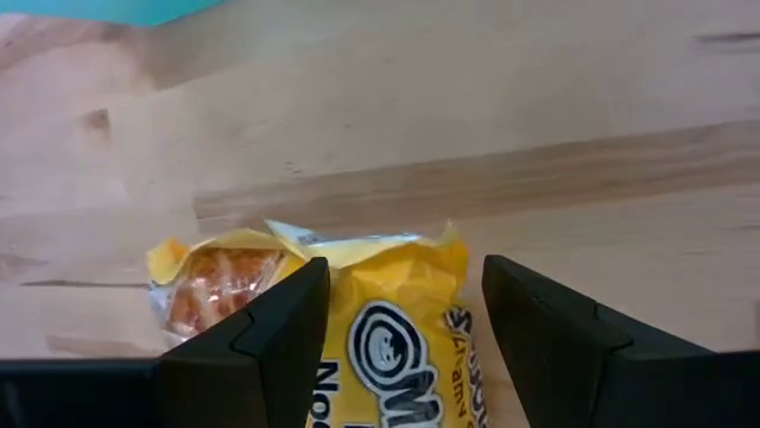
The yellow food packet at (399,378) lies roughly 1.1 inches from the fingertips.
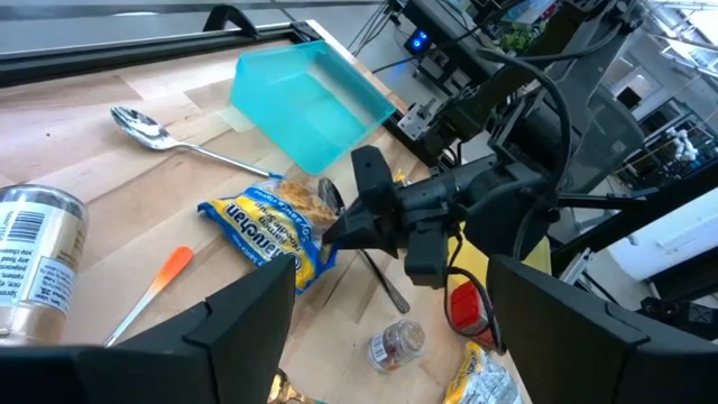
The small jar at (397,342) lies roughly 11.0 inches from the fingertips.
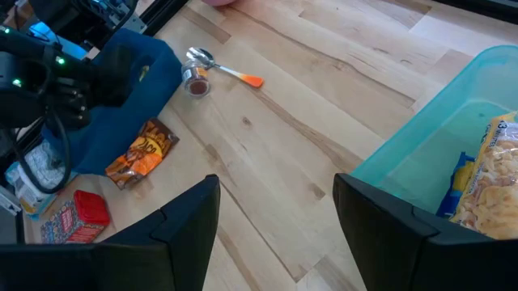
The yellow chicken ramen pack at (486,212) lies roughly 6.2 inches from the fingertips.
